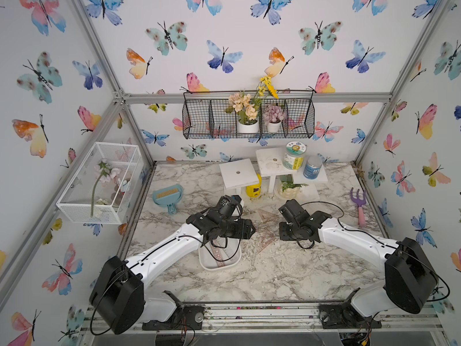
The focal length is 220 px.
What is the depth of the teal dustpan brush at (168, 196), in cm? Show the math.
Endpoints: (153, 200), (182, 192)
Actual size: about 14.3 cm
Size in pixels = sqrt((182 - 153)^2 + (200 - 192)^2) = 30 px
Distance = focal length * actual size / size in pixels = 220 * 14.3 / 30 = 104.9 cm
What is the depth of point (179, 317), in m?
0.67
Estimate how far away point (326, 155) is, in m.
1.24
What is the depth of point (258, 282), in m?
0.83
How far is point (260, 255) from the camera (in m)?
0.90
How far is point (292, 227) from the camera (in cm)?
73.0
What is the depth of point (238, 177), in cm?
96.5
